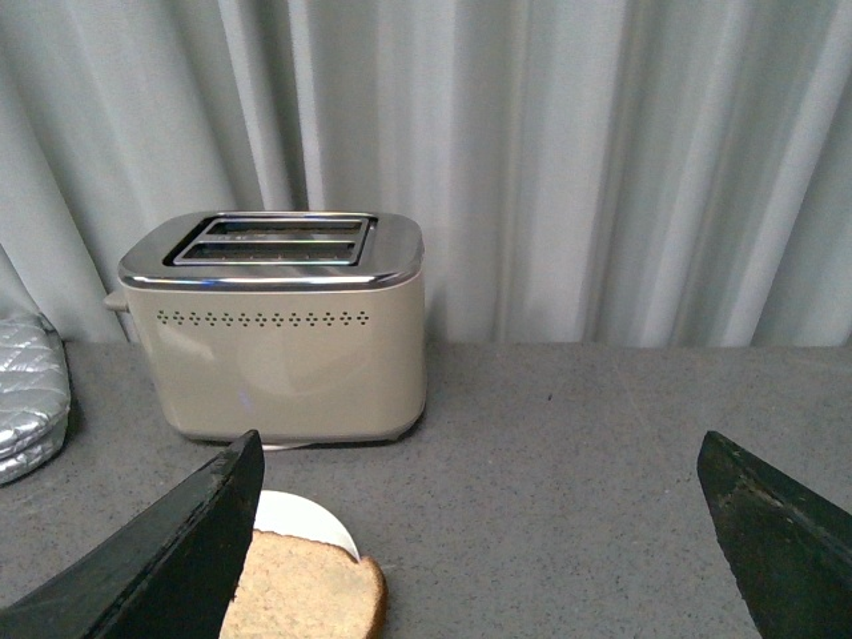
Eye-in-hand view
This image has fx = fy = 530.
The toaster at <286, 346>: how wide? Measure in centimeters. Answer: 23.6 cm
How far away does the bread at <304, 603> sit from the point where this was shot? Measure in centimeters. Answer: 34.4 cm
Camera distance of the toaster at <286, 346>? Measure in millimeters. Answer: 428 mm
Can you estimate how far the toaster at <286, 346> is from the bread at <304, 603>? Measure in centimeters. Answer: 18.8 cm
